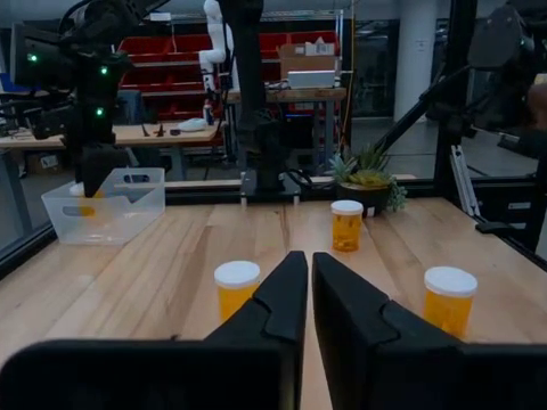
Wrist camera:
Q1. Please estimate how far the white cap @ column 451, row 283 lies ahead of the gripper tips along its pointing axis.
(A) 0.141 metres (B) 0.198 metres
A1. (B)

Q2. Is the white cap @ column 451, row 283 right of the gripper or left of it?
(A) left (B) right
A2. (B)

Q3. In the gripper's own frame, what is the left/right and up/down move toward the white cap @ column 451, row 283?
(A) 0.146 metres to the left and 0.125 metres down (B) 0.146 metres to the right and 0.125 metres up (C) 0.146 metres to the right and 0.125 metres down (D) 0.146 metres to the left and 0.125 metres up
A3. (C)

